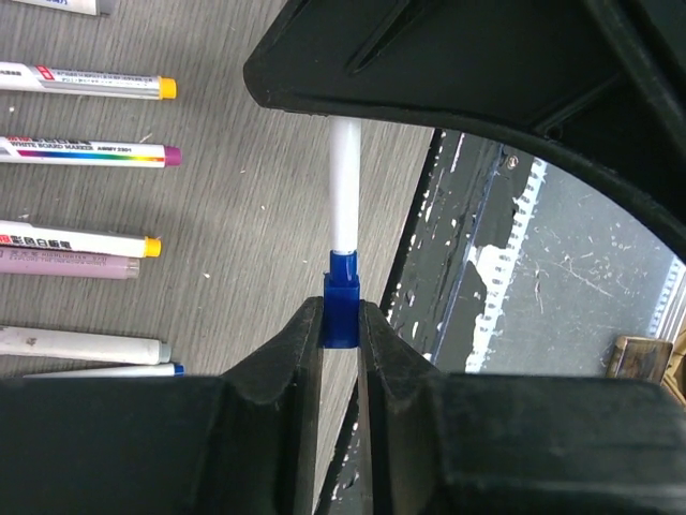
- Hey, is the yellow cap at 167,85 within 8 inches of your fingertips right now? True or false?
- True
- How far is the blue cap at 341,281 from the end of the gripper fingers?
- 0.9 inches
